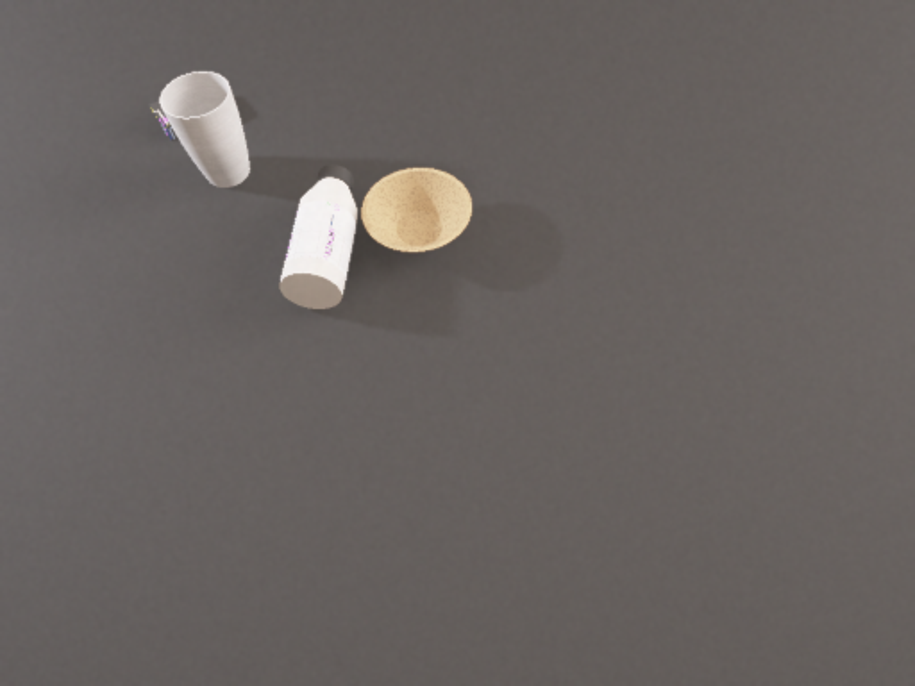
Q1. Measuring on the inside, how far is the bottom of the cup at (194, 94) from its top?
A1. Around 80 millimetres.

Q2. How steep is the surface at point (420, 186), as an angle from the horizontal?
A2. Around 48°.

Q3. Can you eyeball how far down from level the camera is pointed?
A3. Around 59°.

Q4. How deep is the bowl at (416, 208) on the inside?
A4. Around 24 millimetres.

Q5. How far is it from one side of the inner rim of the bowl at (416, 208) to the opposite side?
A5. Around 81 millimetres.

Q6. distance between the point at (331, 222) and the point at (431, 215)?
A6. Around 91 millimetres.

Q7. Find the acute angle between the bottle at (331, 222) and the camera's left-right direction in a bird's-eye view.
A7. Around 86°.

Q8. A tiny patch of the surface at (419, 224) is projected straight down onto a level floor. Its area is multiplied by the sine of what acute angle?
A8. Around 90°.

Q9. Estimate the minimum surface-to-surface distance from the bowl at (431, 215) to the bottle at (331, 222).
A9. Around 7 millimetres.

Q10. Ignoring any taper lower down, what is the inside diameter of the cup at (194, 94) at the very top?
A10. Around 53 millimetres.

